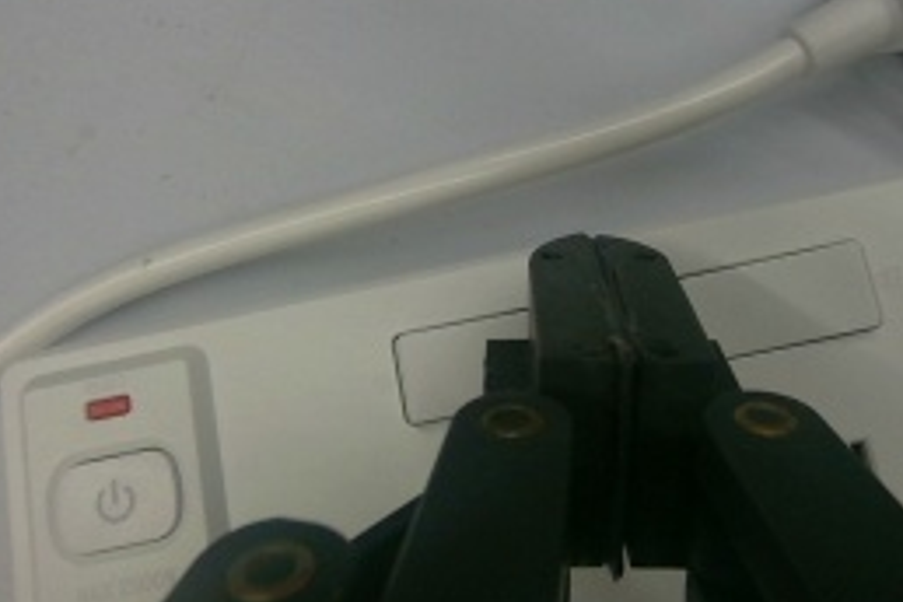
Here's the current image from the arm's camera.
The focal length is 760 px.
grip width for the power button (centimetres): 1.3
